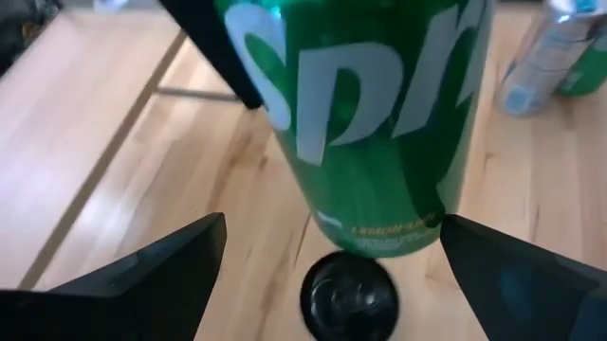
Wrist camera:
**If a robot cleared objects in order of distance from the camera, nearest first, would the can at <561, 33> be cleared before the slim canned beverage at <365, 155>?**
no

**If this image is rotated 90 degrees counterclockwise, would the can at <561, 33> end up below or above the gripper?**
above

**Two claims: the can at <561, 33> is to the left of the slim canned beverage at <365, 155>, or the can at <561, 33> is to the right of the slim canned beverage at <365, 155>, from the camera's view. Which direction appears in the false claim: left or right?**
left

